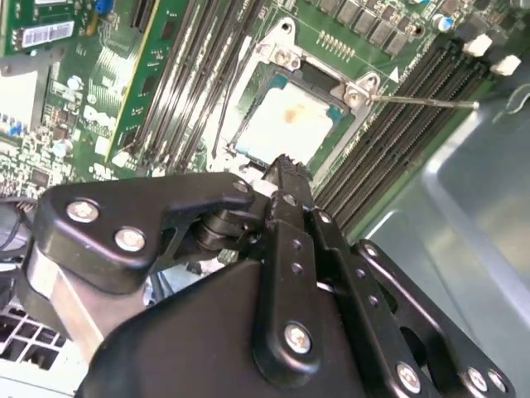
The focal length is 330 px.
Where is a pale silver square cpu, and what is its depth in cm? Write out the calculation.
Position in the image: (286, 124)
Endpoints: (265, 162), (309, 94)
Apparent span = √((309 − 265)² + (162 − 94)²) = 81 px
Physical span ≈ 4.8 cm
Depth = focal length × physical span ÷ apparent span = 330 × 4.8 ÷ 81 = 19.6 cm
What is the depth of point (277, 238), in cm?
9.1
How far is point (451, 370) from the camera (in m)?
0.082
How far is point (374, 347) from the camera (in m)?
0.070
